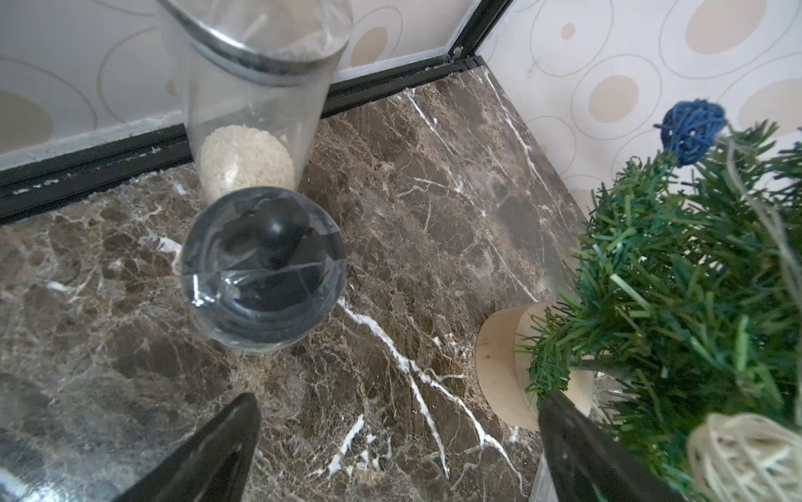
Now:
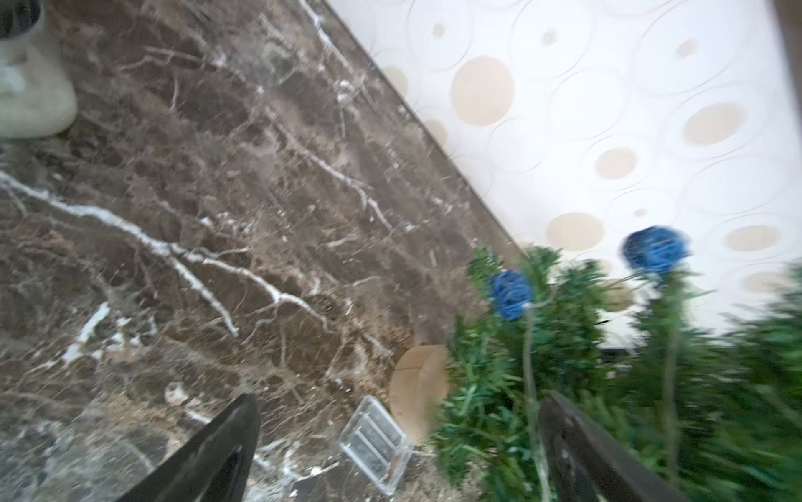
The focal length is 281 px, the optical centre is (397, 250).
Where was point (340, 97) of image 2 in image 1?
[541, 221]
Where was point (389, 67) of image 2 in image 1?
[575, 191]
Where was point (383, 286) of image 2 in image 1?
hidden
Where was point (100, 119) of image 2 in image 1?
[382, 238]
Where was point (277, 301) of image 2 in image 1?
[482, 444]
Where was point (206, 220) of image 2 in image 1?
[436, 339]
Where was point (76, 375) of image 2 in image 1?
[333, 490]
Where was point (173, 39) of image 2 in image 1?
[431, 170]
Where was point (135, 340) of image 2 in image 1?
[376, 462]
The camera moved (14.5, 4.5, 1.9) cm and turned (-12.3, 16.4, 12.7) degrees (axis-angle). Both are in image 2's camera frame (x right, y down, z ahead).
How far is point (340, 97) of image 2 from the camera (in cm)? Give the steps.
Same point in image 1: (541, 221)
Lens distortion: small, but non-square pixels can throw off triangulation
Depth by eye: about 39.6 cm
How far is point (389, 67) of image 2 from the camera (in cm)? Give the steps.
Same point in image 1: (575, 191)
Lens distortion: small, but non-square pixels can throw off triangulation
Depth by eye: about 49.3 cm
